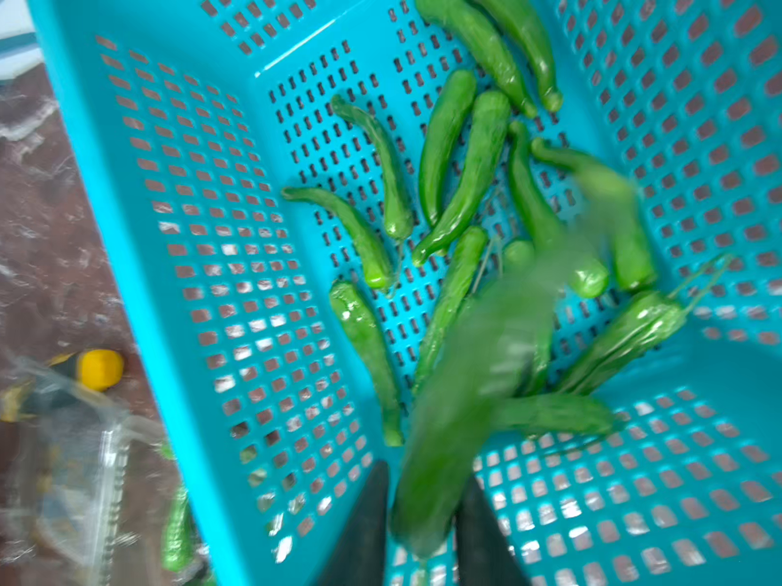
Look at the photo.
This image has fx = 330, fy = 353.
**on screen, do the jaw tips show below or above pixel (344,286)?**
below

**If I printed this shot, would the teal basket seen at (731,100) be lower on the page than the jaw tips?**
no

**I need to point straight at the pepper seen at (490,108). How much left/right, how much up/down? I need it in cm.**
right: 3.9, up: 8.9

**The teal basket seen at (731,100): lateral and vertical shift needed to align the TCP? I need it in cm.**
right: 11.4, up: 9.1

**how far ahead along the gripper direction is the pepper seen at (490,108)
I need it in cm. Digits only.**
14.7

